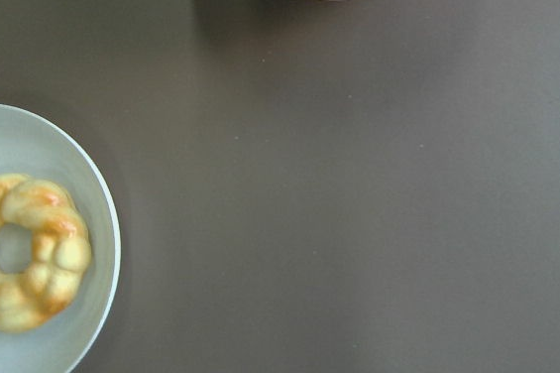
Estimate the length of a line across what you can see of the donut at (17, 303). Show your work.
Actual span ≈ 10.3 cm
Edge pixels: (31, 178), (31, 328)
Span in pixels = 328 - 178 = 150 px
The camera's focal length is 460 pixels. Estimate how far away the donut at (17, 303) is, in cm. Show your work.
Depth = focal length × actual span / span in pixels = 460 × 10.3 / 150 = 31.6 cm
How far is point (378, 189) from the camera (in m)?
0.307
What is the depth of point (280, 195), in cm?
31.3
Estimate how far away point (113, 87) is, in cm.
33.3
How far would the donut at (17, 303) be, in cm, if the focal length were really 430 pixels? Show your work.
Depth = focal length × actual span / span in pixels = 430 × 10.3 / 150 = 29.5 cm
